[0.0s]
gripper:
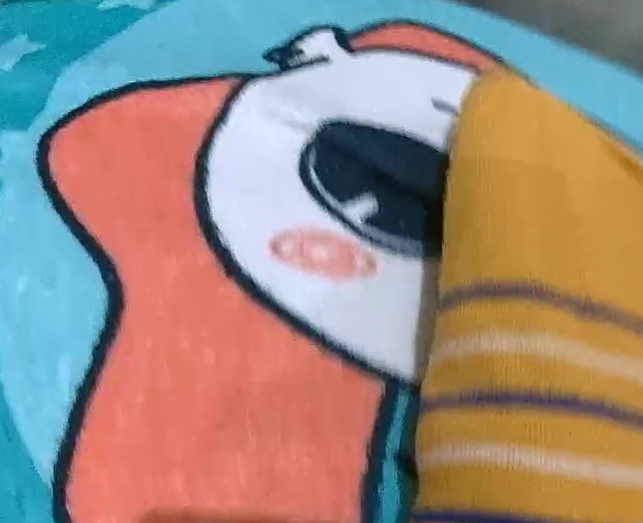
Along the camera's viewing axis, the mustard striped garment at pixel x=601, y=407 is 6.2 inches out.
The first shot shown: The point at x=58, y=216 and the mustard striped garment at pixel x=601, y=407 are 10.3 inches apart.
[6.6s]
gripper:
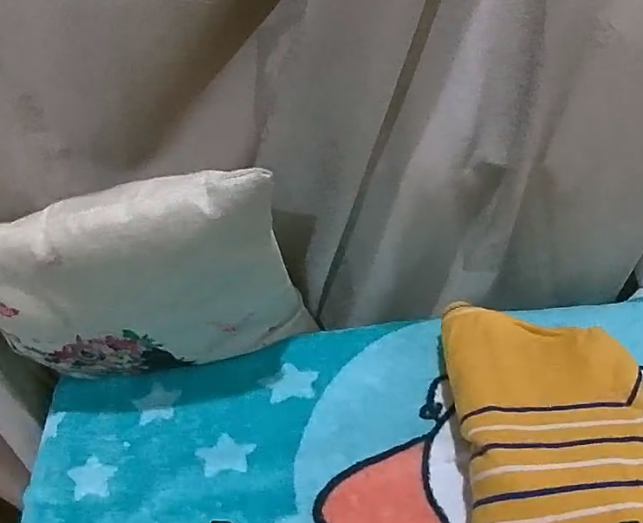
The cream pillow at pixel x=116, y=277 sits 16.3 inches from the camera.
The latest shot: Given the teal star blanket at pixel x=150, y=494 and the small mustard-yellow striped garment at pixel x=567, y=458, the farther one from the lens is the teal star blanket.
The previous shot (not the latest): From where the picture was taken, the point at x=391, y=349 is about 9.0 inches away.
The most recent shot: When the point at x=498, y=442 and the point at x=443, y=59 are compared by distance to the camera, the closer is the point at x=498, y=442.
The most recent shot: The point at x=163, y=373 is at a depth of 22.8 inches.
